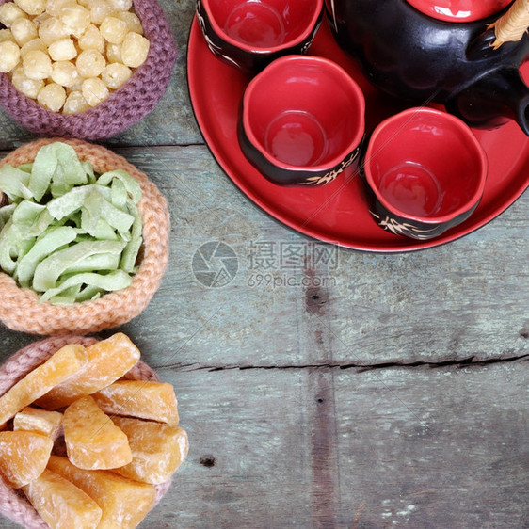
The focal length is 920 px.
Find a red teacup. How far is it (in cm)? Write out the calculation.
Position in the image: (424, 172)
Edge pixels: (416, 238), (431, 108)
Size in pixels = sqrt((431 - 416)^2 + (238 - 108)^2) = 131 px
Actual size ≈ 6.6 cm
Distance from the camera = focal length * actual size / size in pixels = 920 * 6.6 / 131 = 46.4 cm
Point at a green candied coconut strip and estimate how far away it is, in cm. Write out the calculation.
Position in the image: (91, 281)
Edge pixels: (40, 296), (130, 277)
Size in pixels = sqrt((130 - 40)^2 + (296 - 277)^2) = 92 px
Actual size ≈ 4.6 cm
Distance from the camera = focal length * actual size / size in pixels = 920 * 4.6 / 92 = 46.0 cm
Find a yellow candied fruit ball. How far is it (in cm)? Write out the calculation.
Position in the image: (134, 50)
Edge pixels: (132, 67), (136, 33)
Size in pixels = sqrt((136 - 132)^2 + (67 - 33)^2) = 34 px
Actual size ≈ 1.8 cm
Distance from the camera = focal length * actual size / size in pixels = 920 * 1.8 / 34 = 48.7 cm
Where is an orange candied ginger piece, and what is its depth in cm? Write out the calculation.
Position in the image: (95, 371)
Edge pixels: (45, 408), (133, 344)
Size in pixels = sqrt((133 - 45)^2 + (408 - 344)^2) = 109 px
Actual size ≈ 5.3 cm
Distance from the camera = focal length * actual size / size in pixels = 920 * 5.3 / 109 = 44.7 cm
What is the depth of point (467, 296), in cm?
52.6
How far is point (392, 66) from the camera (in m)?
0.429
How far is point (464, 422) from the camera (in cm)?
52.2
